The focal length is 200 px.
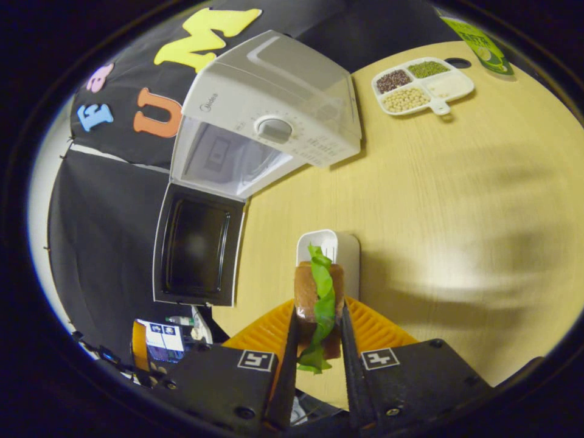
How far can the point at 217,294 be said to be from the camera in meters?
0.474

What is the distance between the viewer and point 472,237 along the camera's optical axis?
130 millimetres

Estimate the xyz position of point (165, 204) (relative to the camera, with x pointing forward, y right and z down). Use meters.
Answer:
(0.417, -0.322, -0.044)

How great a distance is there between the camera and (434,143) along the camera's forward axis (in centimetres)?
18.5

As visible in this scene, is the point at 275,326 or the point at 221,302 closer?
the point at 275,326

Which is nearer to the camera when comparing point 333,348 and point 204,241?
point 333,348

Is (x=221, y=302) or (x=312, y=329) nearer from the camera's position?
(x=312, y=329)

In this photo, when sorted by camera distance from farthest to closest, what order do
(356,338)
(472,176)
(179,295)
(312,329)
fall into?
(179,295) > (472,176) > (312,329) > (356,338)

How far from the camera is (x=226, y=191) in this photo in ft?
1.676

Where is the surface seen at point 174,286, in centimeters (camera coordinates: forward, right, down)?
(41.1, -31.3, 19.3)

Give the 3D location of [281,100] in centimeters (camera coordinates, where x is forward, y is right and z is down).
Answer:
(17.2, -1.5, -14.4)

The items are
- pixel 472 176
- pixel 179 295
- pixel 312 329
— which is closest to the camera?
pixel 312 329

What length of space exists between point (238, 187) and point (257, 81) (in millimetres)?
376

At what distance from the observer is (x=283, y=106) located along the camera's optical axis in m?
0.176

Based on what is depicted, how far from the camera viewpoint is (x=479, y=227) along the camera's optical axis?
0.126 m

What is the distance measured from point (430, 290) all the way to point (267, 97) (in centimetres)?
28.2

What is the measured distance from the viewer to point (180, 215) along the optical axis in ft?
1.458

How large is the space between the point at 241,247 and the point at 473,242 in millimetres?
522

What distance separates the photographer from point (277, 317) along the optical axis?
0.106 metres

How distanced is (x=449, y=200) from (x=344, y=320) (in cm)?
18.1

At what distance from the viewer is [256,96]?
0.527 ft

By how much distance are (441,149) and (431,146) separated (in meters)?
0.016

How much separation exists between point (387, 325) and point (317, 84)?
0.318m
